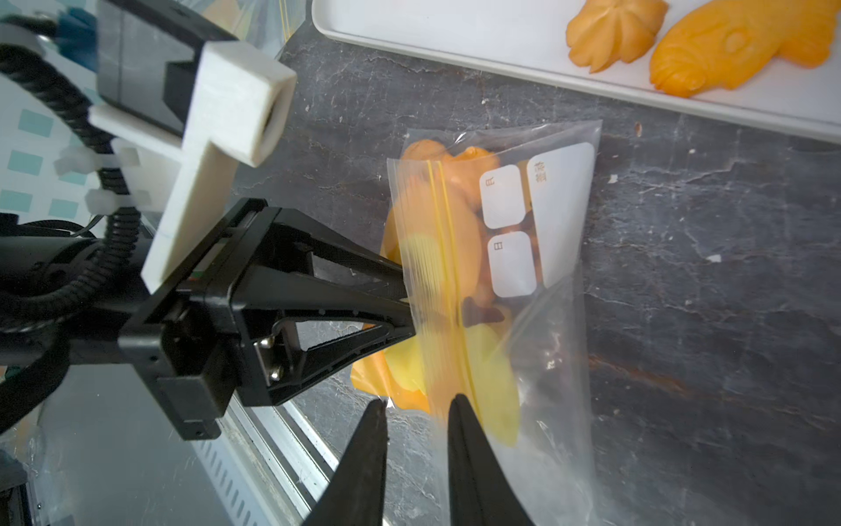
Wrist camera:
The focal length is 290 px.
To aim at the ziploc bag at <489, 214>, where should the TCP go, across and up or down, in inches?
1.6 in to the right, then 1.3 in up

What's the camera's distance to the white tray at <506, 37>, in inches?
about 7.3 in

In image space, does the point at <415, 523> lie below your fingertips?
yes

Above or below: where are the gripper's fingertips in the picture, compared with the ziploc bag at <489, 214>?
below

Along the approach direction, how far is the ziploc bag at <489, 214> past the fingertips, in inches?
about 3.8 in

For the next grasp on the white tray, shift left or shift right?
right

